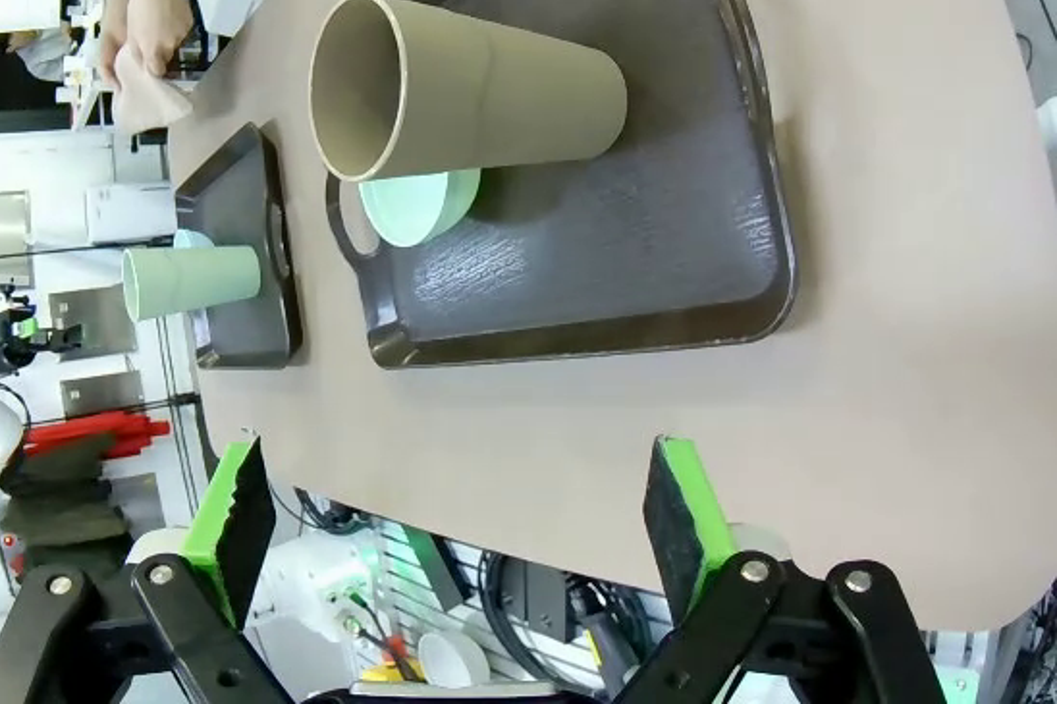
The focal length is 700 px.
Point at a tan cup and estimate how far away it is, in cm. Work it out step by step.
Location: (471, 110)
Edges: (468, 16), (468, 168)
Size in the image = 168 − 16 = 152 px
Actual size ≈ 7.0 cm
Depth = focal length × actual size ÷ size in the image = 700 × 7.0 ÷ 152 = 32.2 cm
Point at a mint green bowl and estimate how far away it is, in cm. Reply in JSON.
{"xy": [419, 203], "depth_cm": 46.2}
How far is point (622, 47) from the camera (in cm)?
37.7
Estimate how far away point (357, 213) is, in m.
0.61
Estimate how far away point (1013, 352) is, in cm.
22.3
